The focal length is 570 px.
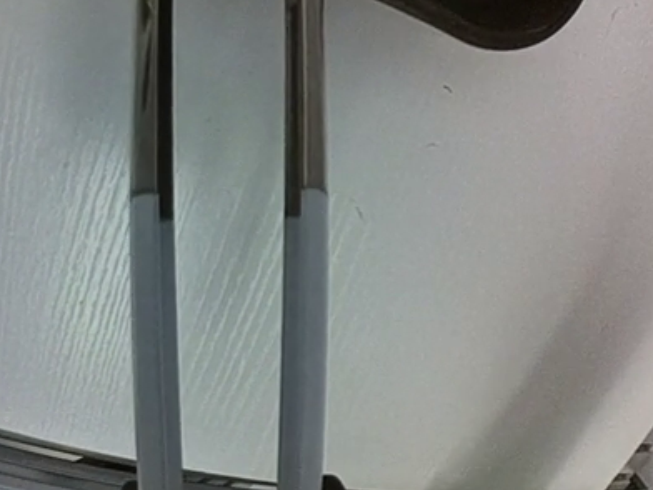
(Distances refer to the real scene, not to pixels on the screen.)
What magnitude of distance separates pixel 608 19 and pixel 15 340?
0.27 metres

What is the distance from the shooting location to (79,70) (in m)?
0.17

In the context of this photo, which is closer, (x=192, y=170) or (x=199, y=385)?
(x=192, y=170)

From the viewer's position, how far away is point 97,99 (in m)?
0.17

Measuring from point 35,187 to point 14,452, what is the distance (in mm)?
135

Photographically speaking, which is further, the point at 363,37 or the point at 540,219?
the point at 540,219

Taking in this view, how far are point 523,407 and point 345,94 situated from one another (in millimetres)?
193

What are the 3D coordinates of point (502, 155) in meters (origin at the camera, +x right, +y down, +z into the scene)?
(0.070, -0.034, 0.217)

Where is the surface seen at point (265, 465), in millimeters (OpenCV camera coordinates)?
(-26, 105, 258)

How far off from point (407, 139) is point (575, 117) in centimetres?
7.7

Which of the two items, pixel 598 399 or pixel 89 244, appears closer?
pixel 89 244

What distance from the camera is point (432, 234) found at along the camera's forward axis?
224mm

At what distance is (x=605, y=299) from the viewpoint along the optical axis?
10.50 inches

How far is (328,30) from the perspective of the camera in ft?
0.59

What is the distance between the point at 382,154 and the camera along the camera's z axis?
0.669 ft

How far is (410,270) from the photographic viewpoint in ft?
0.75

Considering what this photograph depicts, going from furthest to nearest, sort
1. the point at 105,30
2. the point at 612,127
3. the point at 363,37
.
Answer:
the point at 612,127, the point at 363,37, the point at 105,30

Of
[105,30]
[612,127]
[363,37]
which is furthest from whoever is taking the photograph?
[612,127]

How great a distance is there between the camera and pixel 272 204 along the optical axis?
0.661 ft

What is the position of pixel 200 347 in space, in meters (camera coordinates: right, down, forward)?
(-0.049, 0.041, 0.220)

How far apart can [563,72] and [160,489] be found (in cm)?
20.6

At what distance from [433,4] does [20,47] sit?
131 millimetres

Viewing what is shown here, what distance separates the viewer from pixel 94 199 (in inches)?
7.25
